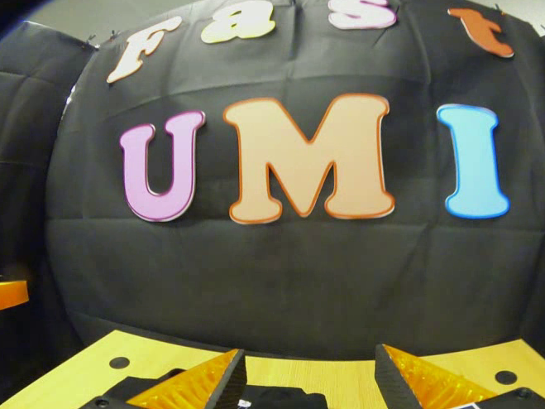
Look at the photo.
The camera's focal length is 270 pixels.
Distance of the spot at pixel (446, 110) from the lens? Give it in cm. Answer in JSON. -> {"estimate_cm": 50.0}
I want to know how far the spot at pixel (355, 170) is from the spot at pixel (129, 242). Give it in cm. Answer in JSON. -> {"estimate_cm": 59.1}
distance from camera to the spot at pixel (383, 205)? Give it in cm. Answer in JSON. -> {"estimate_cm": 51.6}
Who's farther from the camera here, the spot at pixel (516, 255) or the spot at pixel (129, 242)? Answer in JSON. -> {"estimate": "spot at pixel (129, 242)"}
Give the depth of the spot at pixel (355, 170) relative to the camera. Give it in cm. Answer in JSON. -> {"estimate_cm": 53.0}
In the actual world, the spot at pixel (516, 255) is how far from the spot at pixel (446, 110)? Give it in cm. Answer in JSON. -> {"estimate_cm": 41.1}
